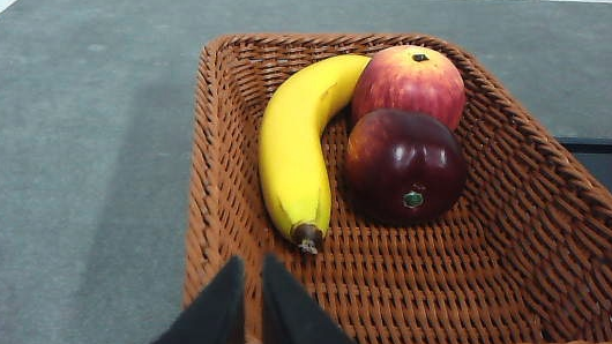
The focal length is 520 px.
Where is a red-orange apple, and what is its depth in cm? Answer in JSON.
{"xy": [404, 77], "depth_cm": 31.9}
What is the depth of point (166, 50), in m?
0.52
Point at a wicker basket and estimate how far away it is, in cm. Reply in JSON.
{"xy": [484, 303], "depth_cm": 25.4}
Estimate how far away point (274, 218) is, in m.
0.27
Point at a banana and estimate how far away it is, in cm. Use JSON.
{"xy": [295, 179], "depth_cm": 27.2}
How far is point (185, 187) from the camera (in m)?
0.34
